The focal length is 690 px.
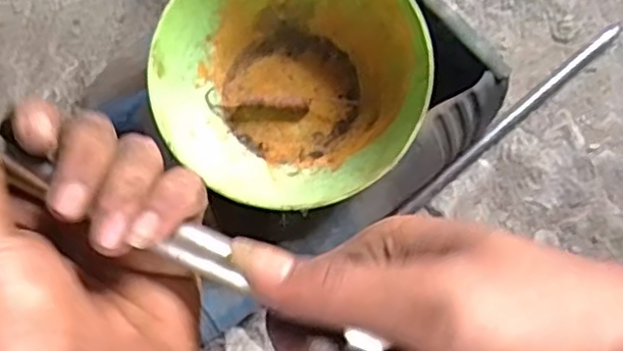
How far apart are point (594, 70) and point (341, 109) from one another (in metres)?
0.25

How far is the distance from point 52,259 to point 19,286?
20 millimetres

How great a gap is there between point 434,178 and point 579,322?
0.38 metres

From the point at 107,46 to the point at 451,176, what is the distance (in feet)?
1.07

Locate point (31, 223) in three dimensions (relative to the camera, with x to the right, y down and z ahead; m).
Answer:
(-0.098, 0.017, 0.236)

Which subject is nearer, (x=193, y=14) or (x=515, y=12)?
(x=193, y=14)

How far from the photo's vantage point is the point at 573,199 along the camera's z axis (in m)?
0.61

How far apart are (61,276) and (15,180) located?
0.04 meters

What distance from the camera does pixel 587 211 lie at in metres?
0.60

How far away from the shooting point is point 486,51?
0.54m

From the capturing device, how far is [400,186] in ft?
1.78

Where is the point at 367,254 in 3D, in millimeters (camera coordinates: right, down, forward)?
(18, 26, 231)

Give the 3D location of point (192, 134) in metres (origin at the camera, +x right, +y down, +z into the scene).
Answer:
(-0.089, -0.030, 0.509)

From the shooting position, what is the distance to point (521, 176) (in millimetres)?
609

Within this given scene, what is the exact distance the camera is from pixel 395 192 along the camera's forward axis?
543mm

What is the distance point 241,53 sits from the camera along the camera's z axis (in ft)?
1.82

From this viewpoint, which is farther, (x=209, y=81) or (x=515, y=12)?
(x=515, y=12)

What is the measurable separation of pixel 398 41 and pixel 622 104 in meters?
0.25

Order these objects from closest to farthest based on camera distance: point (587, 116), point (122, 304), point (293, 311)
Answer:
point (293, 311), point (122, 304), point (587, 116)

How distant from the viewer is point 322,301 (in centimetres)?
20.6

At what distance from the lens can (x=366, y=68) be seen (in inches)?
21.63

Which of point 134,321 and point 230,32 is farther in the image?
point 230,32

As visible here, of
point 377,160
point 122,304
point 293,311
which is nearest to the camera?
point 293,311
